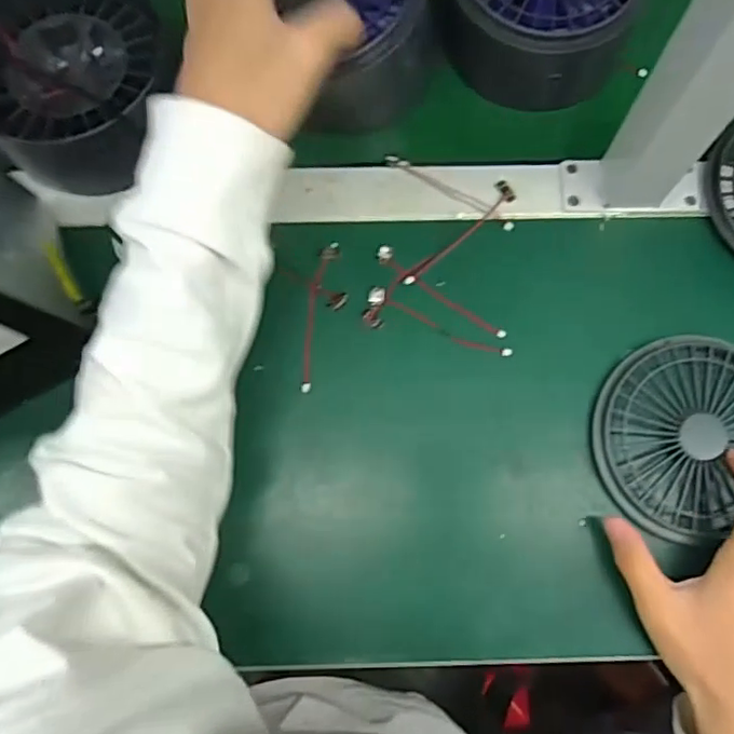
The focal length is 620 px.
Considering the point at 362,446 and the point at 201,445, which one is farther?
the point at 362,446

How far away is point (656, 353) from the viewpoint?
1.309 feet

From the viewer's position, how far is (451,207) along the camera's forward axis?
1.458 feet

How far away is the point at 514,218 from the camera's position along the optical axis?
0.44 m

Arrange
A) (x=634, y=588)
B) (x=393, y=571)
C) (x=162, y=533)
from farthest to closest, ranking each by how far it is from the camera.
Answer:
(x=393, y=571) > (x=634, y=588) > (x=162, y=533)

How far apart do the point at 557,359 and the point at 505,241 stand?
0.09 metres

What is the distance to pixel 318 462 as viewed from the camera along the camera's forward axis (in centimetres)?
42.2

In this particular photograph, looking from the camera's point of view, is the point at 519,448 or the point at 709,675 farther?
the point at 519,448

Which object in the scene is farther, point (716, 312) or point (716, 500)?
point (716, 312)

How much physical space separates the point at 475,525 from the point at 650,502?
11.5 cm

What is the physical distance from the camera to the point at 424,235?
1.450 feet

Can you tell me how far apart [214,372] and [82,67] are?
0.916ft

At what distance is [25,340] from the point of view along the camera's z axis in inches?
14.75

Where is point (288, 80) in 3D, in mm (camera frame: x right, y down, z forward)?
(-38, -145, 323)

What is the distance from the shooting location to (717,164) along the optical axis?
1.397 ft

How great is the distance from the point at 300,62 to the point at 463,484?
271 mm

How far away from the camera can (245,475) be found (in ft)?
1.36

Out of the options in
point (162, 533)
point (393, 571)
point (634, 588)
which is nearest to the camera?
point (162, 533)

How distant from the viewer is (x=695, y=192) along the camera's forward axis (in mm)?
430

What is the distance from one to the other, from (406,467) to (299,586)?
0.10 meters

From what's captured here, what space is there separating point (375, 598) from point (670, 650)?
18.4 cm

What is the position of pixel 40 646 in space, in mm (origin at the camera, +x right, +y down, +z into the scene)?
(-108, 94, 220)

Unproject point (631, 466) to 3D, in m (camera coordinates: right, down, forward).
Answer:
(0.173, 0.065, 0.389)
